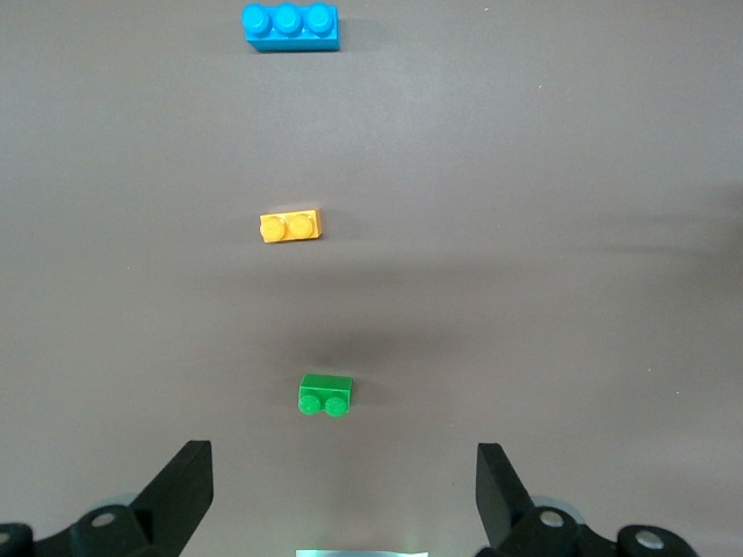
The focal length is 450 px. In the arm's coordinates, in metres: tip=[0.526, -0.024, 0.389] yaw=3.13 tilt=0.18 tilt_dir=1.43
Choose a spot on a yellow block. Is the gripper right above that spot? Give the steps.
Yellow block: at (300, 225)
Going straight down, the gripper lands at: (373, 247)
Offset right in the picture ≈ -0.081 m
Offset up in the picture ≈ 0.033 m
Picture right, in the arm's axes = (cos(yaw), sin(yaw)) = (cos(3.13), sin(3.13)) = (-1.000, 0.012)
Picture up, in the arm's axes = (-sin(yaw), cos(yaw)) = (-0.012, -1.000)
Move = offset right × picture right + offset up × picture up = -0.081 × (-1.000, 0.012) + 0.033 × (-0.012, -1.000) = (0.081, -0.034) m
Goal = tip + move = (0.526, -0.024) + (0.081, -0.034) = (0.607, -0.058) m
Length of the move = √(0.081² + (-0.034)²) = 0.088 m
Lined up (within 0.02 m)? 0.088 ≥ 0.02, so no
